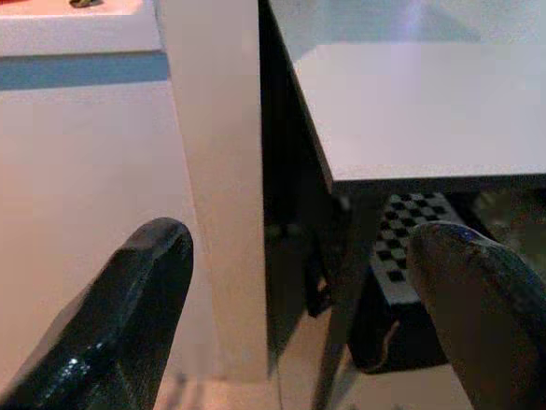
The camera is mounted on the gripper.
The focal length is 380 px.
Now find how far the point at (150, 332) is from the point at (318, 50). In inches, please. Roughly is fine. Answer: 19
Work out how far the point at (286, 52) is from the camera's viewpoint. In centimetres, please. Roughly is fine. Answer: 50
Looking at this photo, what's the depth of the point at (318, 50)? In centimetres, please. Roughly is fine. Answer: 50
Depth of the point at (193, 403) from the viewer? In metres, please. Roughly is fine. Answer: 0.84
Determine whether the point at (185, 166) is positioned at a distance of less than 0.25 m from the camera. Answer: no
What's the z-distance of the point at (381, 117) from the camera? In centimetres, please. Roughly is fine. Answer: 36
